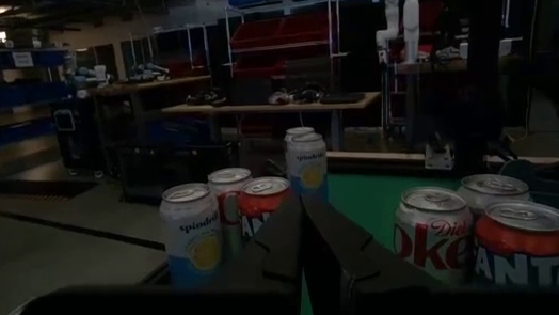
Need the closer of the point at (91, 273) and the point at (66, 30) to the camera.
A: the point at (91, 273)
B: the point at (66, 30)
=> A
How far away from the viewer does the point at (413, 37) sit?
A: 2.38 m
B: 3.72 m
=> A
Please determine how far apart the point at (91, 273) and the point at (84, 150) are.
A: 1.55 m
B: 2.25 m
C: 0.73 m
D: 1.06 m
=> B
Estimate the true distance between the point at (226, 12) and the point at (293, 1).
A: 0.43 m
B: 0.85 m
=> B
